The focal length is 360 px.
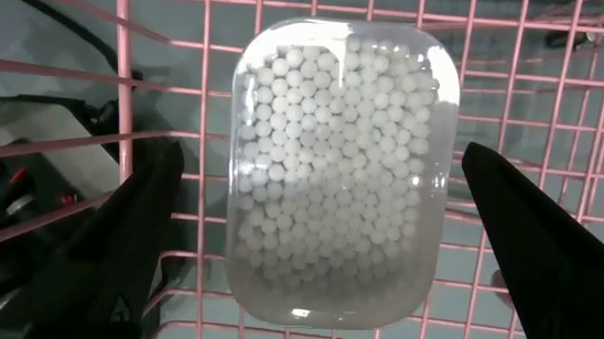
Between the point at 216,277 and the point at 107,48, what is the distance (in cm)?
57.8

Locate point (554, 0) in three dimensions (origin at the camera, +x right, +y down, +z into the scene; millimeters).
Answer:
(471, -317, 688)

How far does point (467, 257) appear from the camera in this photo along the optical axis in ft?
2.676

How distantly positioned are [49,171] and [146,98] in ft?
0.858

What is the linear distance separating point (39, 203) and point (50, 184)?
45mm

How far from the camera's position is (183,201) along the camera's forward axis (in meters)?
0.844

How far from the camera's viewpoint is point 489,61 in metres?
0.703

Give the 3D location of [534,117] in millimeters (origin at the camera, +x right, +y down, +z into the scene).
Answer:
(473, -107, 754)

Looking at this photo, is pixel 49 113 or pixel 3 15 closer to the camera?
pixel 49 113

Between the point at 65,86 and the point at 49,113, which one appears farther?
the point at 65,86

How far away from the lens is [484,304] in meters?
0.822

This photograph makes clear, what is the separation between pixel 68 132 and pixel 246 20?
40.7cm

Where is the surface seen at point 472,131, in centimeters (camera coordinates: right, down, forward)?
(34.9, -7.8, 75.7)

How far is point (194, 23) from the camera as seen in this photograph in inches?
30.23

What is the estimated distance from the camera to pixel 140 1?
30.13 inches

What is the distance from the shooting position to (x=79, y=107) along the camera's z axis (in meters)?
0.627

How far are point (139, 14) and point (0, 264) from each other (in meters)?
0.558

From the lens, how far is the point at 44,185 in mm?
628

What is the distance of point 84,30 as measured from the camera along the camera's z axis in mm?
769

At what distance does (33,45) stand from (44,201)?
39.9cm

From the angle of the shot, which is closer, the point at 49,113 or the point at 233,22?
the point at 49,113
